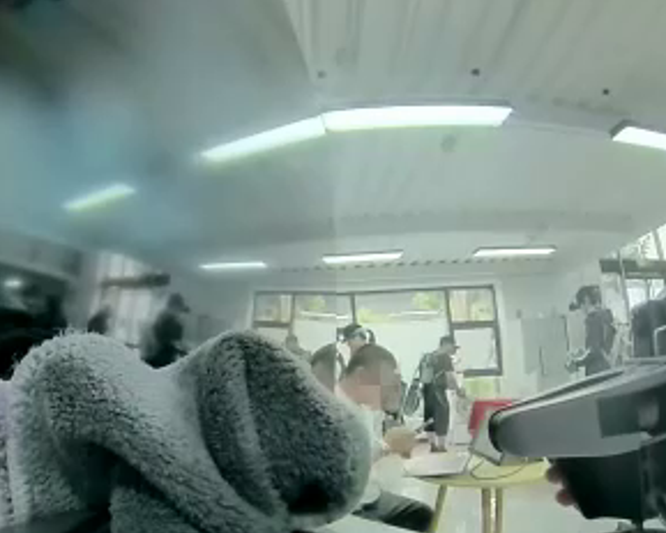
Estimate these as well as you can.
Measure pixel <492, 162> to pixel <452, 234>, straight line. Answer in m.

1.20 m

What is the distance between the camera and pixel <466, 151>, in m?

3.46 m

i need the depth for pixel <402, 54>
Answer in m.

2.29 m

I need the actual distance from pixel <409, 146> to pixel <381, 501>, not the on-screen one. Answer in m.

2.84 m

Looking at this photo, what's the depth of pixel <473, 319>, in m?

6.61 m

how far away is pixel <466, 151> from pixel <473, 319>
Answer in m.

3.93 m

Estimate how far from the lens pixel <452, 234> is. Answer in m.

4.71 m

